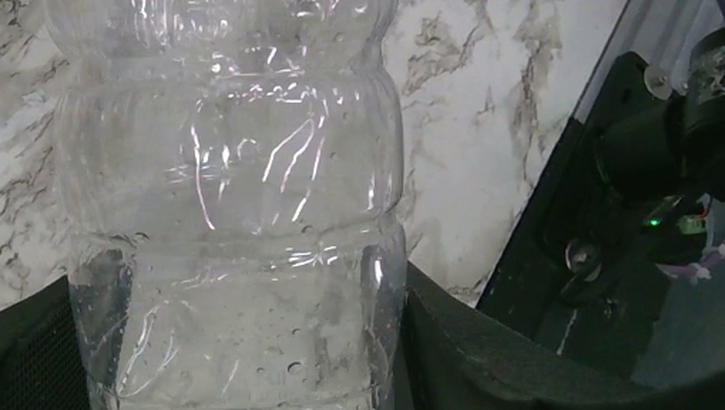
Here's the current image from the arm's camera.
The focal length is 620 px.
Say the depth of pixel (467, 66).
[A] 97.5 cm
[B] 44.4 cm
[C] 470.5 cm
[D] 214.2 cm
B
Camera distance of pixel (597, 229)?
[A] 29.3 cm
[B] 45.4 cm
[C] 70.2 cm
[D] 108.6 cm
B
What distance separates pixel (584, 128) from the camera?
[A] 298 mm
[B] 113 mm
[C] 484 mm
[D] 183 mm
C
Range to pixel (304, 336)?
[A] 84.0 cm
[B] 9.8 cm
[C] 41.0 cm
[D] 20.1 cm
B
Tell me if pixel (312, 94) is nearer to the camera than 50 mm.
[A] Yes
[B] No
B
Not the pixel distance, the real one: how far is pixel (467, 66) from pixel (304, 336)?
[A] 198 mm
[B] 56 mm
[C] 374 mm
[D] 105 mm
C
